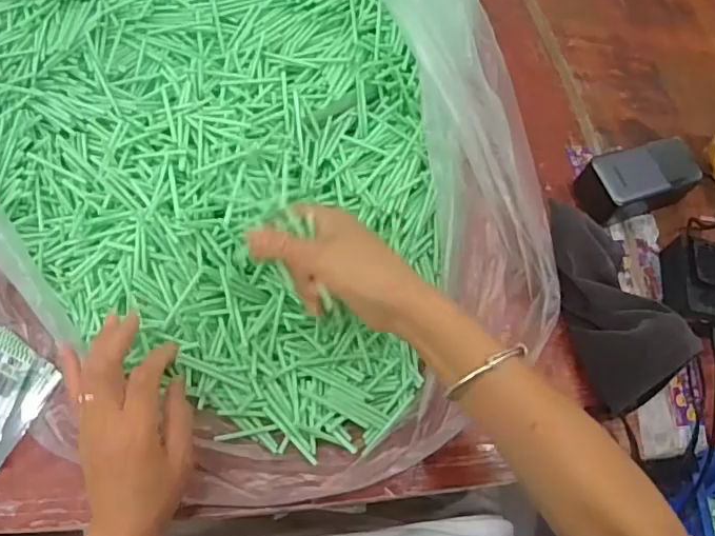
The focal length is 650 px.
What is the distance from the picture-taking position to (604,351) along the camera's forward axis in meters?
0.515

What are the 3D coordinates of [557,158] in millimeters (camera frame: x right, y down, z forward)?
(204, -117, 633)

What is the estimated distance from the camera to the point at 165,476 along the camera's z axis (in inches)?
15.58

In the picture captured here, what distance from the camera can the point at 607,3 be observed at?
0.747m

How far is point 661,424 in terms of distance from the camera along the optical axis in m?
0.538

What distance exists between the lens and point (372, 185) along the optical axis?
1.755 feet

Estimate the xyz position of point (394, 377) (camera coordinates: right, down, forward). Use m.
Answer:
(0.030, 0.085, 0.506)

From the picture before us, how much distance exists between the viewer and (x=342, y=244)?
43.9cm

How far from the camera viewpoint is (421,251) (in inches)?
21.10

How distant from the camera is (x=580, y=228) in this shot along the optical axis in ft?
1.693

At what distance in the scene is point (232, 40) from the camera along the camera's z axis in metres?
0.567
